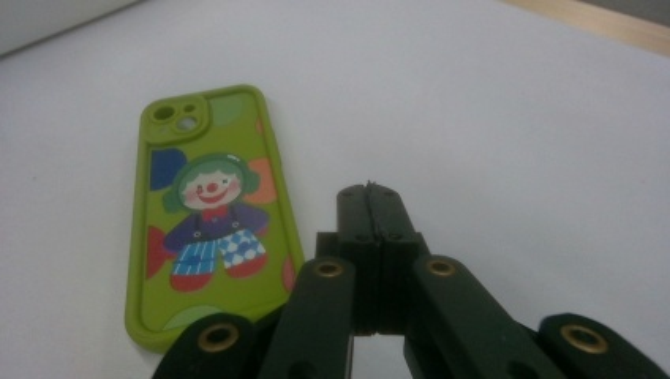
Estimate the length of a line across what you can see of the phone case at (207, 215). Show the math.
Physical size ≈ 7.4 cm
Opposite edges: (133, 232), (288, 197)
Size in the image = sqrt((288 - 133)^2 + (232 - 197)^2) = 159 px
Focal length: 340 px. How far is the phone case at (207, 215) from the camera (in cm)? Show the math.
Depth = focal length * physical size / size in the image = 340 * 7.4 / 159 = 15.8 cm
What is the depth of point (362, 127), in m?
0.218
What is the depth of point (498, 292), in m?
0.154
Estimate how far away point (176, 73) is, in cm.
25.2
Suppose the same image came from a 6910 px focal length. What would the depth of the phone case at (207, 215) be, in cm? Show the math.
Depth = focal length * physical size / size in the image = 6910 * 7.4 / 159 = 321.6 cm
